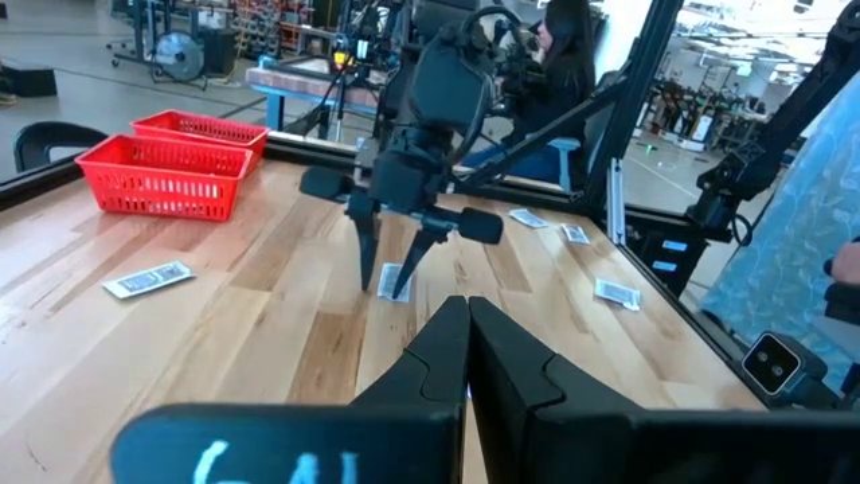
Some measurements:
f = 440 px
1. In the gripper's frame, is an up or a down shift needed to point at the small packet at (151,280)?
down
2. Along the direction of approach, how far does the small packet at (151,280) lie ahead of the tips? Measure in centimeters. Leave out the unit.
24.5
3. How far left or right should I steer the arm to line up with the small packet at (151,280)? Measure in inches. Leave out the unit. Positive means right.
-10.1
